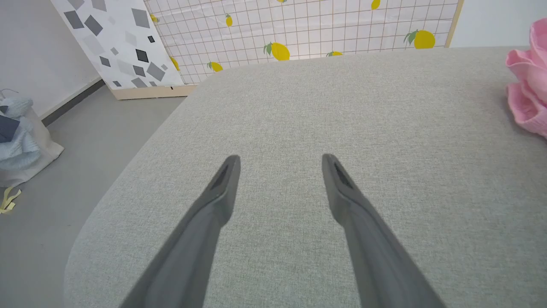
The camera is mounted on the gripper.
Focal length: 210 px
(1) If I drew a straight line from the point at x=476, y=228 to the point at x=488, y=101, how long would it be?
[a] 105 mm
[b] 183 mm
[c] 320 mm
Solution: b
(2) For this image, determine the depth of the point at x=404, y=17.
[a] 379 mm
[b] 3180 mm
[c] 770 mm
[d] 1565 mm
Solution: c
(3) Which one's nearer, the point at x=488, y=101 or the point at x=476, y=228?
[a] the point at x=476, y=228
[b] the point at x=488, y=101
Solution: a
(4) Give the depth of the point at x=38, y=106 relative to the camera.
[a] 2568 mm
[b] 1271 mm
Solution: b
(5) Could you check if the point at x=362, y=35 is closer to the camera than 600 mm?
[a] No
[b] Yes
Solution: a
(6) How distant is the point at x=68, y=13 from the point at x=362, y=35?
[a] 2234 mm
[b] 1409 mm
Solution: b
